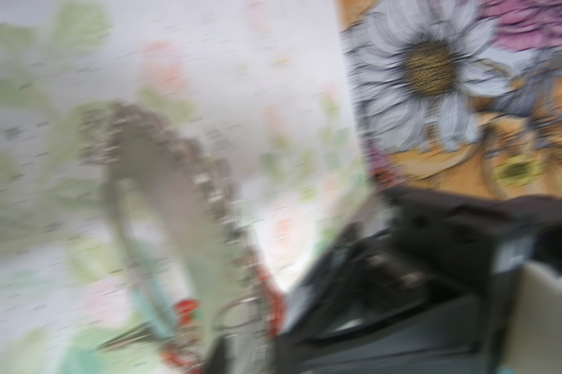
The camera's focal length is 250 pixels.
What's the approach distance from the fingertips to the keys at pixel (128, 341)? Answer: 7 cm.
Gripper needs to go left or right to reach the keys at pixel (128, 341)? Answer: Left.
